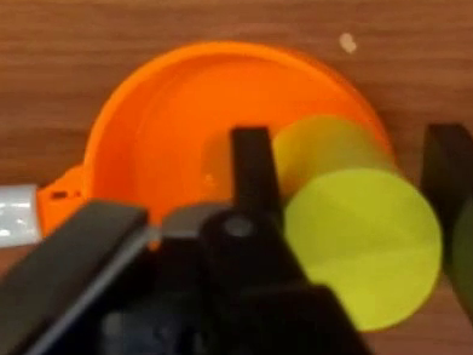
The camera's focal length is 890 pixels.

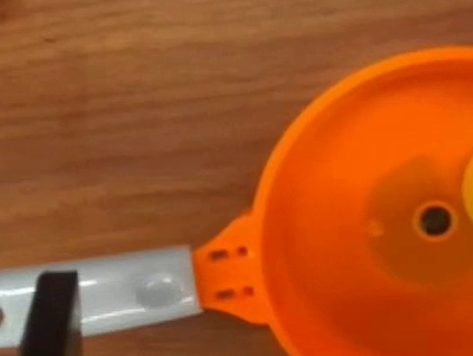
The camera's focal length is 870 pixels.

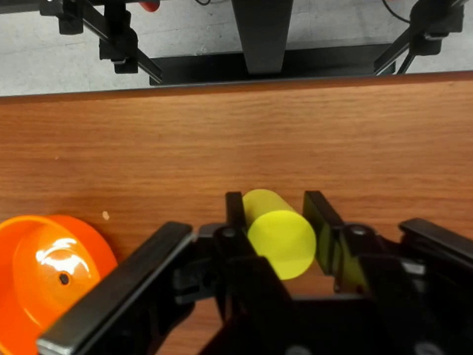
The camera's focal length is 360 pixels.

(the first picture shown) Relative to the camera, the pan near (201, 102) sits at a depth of 257 mm.
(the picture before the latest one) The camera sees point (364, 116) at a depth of 222 mm.
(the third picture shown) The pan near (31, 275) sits 221 mm from the camera.
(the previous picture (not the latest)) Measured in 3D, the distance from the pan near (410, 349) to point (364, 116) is 60 mm.
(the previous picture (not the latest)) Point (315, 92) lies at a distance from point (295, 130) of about 38 mm.
